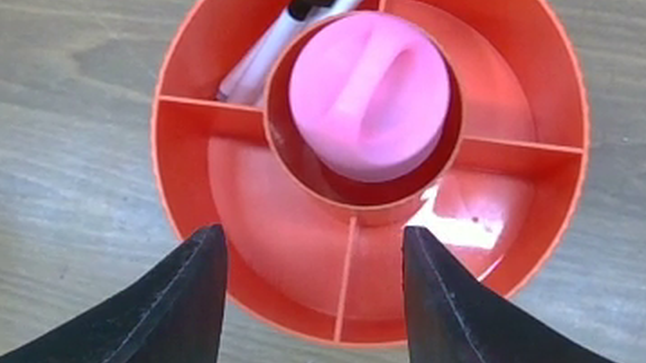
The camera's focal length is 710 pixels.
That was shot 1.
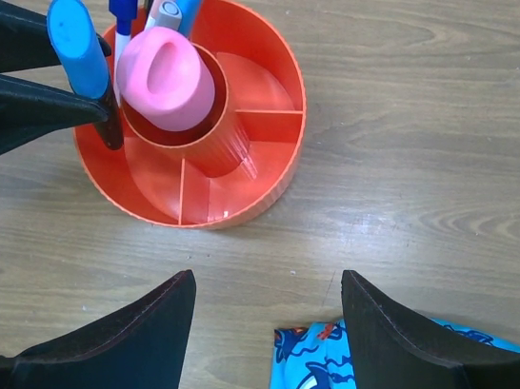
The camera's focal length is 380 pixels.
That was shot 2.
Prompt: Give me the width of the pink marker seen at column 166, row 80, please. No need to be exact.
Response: About 2 inches.

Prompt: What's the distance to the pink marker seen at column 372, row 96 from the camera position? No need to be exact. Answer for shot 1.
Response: I'd say 7 inches.

